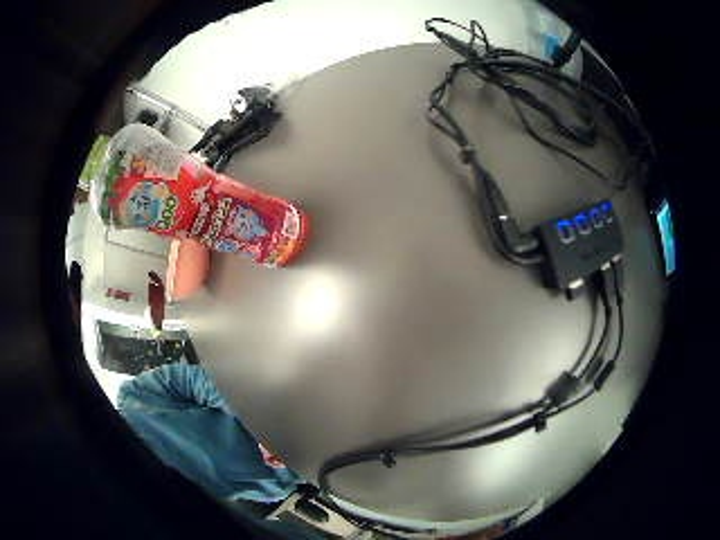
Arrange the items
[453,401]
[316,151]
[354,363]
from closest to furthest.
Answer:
[453,401], [354,363], [316,151]

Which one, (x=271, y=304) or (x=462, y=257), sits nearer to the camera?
(x=462, y=257)

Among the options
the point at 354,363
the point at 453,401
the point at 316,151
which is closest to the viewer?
the point at 453,401

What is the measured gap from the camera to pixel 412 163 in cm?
11.6

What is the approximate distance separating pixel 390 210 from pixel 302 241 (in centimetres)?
7.6

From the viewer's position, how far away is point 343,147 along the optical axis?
149 mm

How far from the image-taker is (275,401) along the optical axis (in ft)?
0.42

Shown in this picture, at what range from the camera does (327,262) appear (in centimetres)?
13.0

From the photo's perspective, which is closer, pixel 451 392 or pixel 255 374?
pixel 451 392

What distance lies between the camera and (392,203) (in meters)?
0.12

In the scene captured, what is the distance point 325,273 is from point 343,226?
39mm

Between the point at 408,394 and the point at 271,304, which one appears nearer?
the point at 408,394

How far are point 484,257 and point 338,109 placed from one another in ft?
0.77

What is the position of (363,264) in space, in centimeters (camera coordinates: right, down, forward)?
(-0.1, 0.3, 11.8)

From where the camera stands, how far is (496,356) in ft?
0.24

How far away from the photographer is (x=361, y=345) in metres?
0.11

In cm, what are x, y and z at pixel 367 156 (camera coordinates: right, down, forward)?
(0.2, -9.1, 13.4)

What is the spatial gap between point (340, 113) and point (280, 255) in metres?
0.18

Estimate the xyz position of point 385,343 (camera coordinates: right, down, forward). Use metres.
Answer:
(0.013, 0.053, 0.102)

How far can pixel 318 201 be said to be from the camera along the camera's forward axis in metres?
0.15

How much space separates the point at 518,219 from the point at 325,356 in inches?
6.48

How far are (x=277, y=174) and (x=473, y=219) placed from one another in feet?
0.70

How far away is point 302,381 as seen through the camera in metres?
0.12
